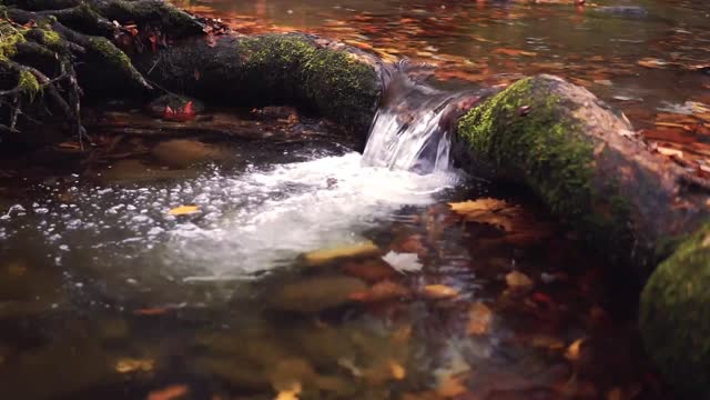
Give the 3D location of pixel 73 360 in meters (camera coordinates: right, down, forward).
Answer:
(-1.14, 0.65, 2.59)

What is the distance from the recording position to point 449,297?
10.3 feet

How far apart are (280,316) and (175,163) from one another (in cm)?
223

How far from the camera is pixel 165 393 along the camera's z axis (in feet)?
7.92

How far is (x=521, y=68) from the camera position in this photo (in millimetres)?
7383

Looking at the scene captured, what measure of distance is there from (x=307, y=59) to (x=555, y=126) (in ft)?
9.36

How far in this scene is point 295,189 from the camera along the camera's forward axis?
4.40 meters

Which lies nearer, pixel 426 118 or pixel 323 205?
pixel 323 205

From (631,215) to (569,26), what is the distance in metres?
8.65

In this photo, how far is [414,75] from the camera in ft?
20.6

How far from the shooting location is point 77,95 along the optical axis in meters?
4.71

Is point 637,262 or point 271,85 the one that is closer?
point 637,262

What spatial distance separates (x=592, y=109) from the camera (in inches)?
145

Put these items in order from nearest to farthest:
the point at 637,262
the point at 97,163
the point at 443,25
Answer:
the point at 637,262 → the point at 97,163 → the point at 443,25

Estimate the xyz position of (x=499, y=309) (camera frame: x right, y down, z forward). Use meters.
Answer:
(0.68, 0.52, 3.03)

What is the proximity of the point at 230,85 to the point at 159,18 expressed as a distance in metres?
0.90

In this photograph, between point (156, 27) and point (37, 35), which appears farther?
point (156, 27)

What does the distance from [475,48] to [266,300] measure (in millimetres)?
6446

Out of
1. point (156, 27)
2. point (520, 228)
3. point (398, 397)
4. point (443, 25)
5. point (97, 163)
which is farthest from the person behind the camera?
point (443, 25)

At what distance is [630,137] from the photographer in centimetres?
343

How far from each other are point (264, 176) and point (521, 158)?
1.82 meters

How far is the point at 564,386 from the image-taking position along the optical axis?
2510 mm

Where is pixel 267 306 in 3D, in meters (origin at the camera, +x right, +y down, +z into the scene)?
(-0.41, 0.50, 3.01)
